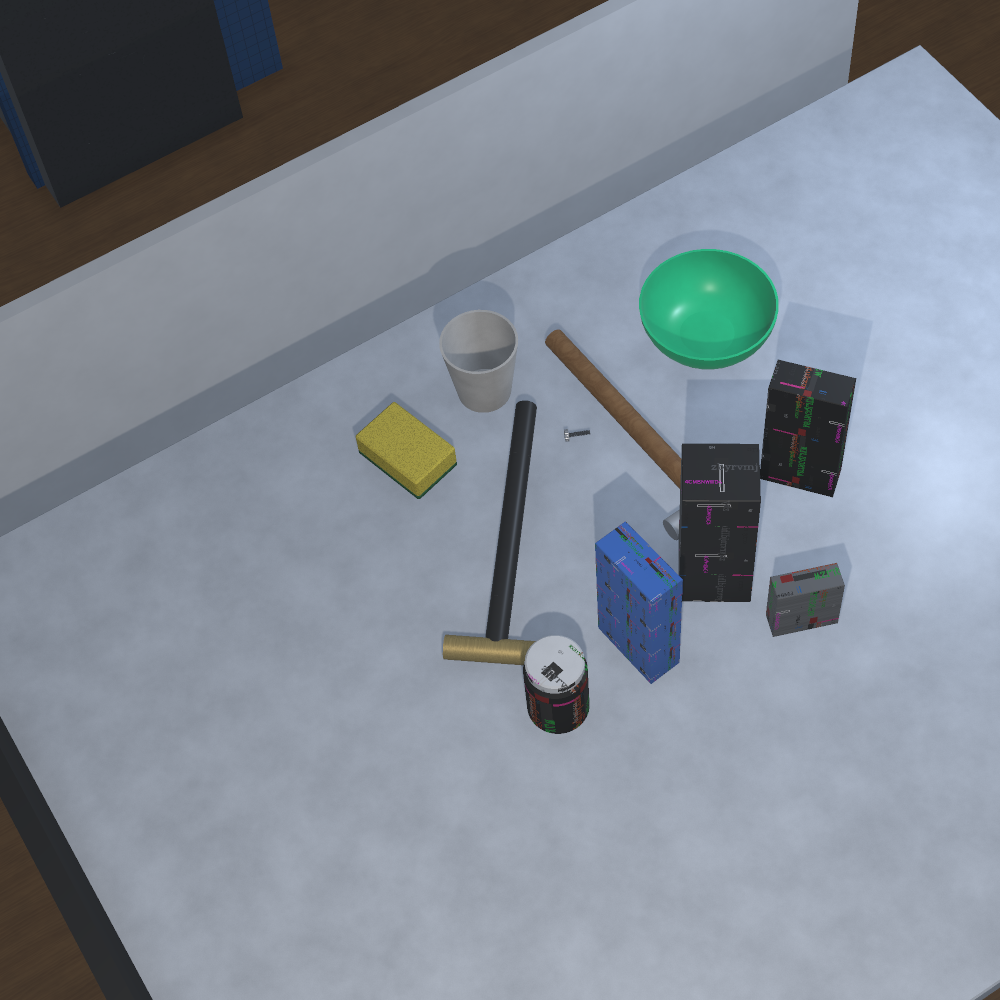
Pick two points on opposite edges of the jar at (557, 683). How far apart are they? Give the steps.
True span ≈ 6.4 cm
Opposite edges: (525, 686), (587, 682)
Span in pixels = √((587 - 525)² + (686 - 682)²) = 62 px
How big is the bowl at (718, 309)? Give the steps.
True span ≈ 16.2 cm
Opposite edges: (639, 309), (778, 309)
Span in pixels = 778 - 639 = 139 px
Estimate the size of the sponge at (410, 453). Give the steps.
True span ≈ 10.5 cm
Opposite edges: (371, 422), (441, 477)
Span in pixels = √((441 - 371)² + (477 - 422)²) = 89 px
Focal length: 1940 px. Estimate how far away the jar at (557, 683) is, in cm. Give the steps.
Depth = focal length × true span / span in pixels = 1940 × 6.4 / 62 = 200.3 cm
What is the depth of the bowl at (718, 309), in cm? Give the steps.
Depth = focal length × true span / span in pixels = 1940 × 16.2 / 139 = 226.1 cm
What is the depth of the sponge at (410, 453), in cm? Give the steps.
Depth = focal length × true span / span in pixels = 1940 × 10.5 / 89 = 228.9 cm
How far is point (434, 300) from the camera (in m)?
2.596
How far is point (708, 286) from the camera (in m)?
2.320
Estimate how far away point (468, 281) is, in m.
2.607
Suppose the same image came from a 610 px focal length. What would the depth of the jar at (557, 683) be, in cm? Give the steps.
Depth = focal length × true span / span in pixels = 610 × 6.4 / 62 = 63.0 cm
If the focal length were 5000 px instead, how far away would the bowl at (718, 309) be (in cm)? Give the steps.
Depth = focal length × true span / span in pixels = 5000 × 16.2 / 139 = 582.7 cm
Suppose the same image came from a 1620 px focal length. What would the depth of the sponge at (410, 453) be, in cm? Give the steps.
Depth = focal length × true span / span in pixels = 1620 × 10.5 / 89 = 191.1 cm
